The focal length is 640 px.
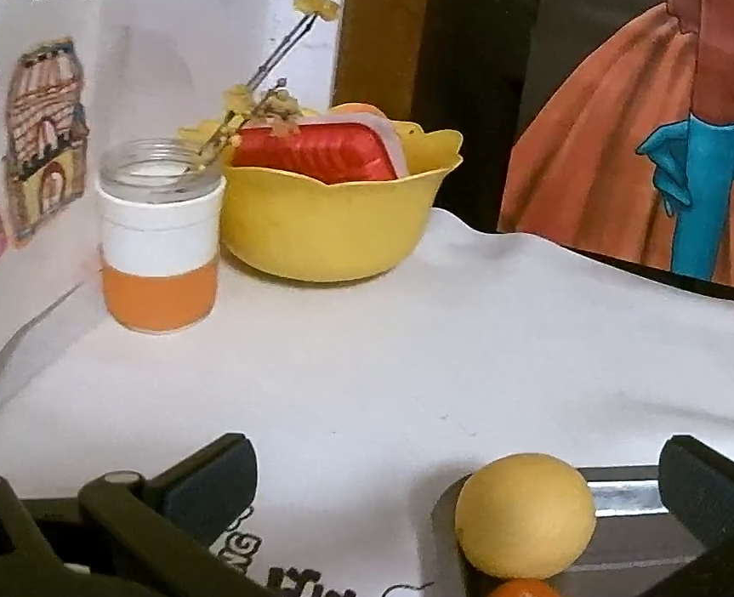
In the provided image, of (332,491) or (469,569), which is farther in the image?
(332,491)

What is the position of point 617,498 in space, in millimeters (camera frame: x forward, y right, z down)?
(291, 124, 103)

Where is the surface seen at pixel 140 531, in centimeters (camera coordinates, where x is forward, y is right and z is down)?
(8.4, -3.4, 3.4)

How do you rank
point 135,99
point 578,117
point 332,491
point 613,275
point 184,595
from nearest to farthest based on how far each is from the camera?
point 184,595
point 332,491
point 135,99
point 613,275
point 578,117

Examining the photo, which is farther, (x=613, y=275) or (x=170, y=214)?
(x=613, y=275)

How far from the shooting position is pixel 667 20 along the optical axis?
0.66 meters

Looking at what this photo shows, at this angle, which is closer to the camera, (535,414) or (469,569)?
(469,569)

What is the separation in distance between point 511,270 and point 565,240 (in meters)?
0.33

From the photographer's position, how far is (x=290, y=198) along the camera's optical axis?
40.7cm

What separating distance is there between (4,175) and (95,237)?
0.11 metres

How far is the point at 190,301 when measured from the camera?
15.84 inches

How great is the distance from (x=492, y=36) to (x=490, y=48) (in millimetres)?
17

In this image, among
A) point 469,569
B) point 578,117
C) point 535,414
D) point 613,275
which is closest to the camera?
point 469,569

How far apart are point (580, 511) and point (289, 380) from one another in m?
0.20

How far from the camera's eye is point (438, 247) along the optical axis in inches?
22.28

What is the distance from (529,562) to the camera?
0.23 meters

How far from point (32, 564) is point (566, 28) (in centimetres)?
78.5

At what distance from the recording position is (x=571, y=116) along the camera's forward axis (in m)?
0.75

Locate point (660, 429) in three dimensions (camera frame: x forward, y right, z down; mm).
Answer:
(356, 180, 83)

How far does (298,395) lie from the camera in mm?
365

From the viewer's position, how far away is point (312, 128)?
17.81 inches

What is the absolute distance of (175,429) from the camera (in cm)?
32.7

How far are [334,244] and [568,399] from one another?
0.19 metres
